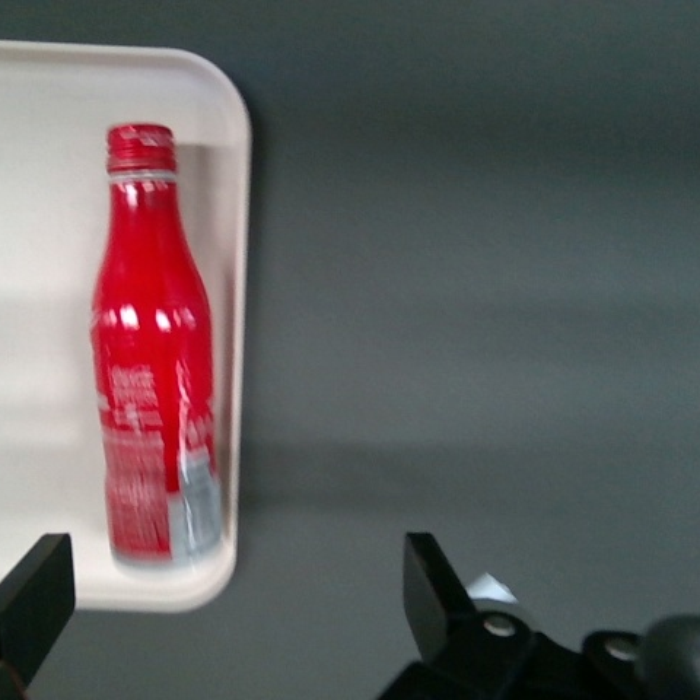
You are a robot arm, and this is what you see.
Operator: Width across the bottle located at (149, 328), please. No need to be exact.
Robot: 5 centimetres.
